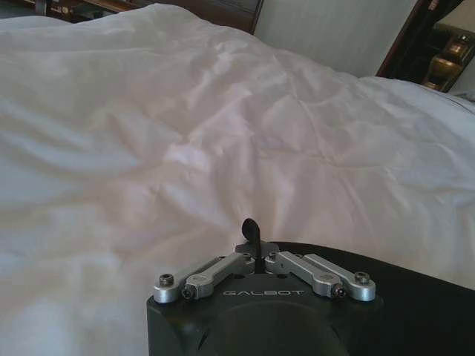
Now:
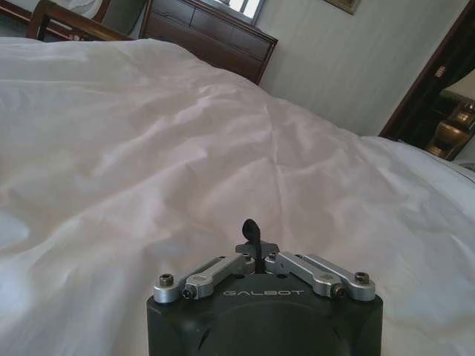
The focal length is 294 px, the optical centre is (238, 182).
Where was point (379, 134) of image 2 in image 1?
[376, 74]
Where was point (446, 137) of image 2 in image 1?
[440, 71]
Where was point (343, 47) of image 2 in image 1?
out of view
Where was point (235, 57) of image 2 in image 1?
[226, 12]
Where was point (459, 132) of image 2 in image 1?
[452, 64]
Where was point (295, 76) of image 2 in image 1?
[286, 26]
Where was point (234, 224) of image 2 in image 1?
[286, 134]
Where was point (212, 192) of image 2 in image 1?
[265, 116]
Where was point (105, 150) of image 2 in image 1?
[185, 95]
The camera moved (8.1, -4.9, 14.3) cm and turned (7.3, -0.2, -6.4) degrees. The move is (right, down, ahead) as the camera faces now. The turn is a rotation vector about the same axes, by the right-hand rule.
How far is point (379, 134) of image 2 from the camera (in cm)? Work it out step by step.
In image 1: (376, 74)
Lens distortion: small
With the camera's turn undone = (376, 74) rotated by (-7.3, 0.2, 6.4) degrees = (381, 130)
Parallax in y = 130 − 134 = -4 px, too small to triangulate
Depth by eye ≈ 339.5 cm
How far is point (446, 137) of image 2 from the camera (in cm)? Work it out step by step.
In image 1: (440, 71)
Lens distortion: small
With the camera's turn undone = (440, 71) rotated by (-7.3, 0.2, 6.4) degrees = (443, 134)
Parallax in x = 443 − 446 = -3 px, too small to triangulate
Depth by eye ≈ 206.6 cm
